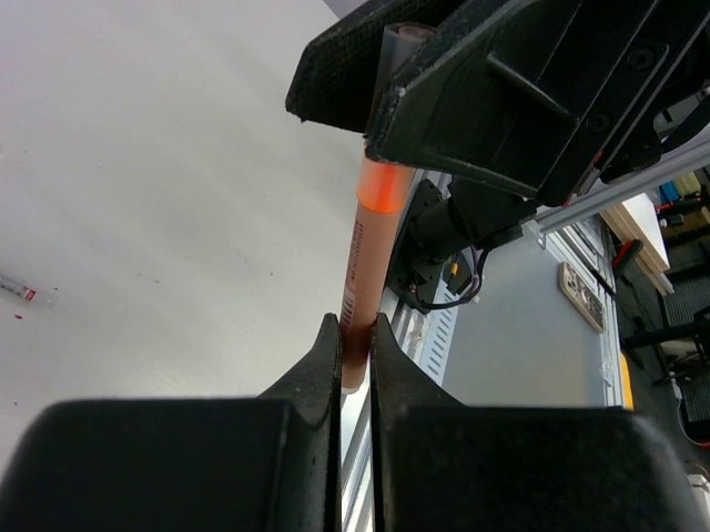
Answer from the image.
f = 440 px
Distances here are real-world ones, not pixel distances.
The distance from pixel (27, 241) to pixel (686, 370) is 467.6 centimetres.
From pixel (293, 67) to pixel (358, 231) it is 46.7 centimetres.
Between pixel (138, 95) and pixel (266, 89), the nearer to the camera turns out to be pixel (138, 95).
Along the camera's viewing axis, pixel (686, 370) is 372.1 centimetres out.
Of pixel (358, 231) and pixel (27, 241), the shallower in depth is pixel (358, 231).
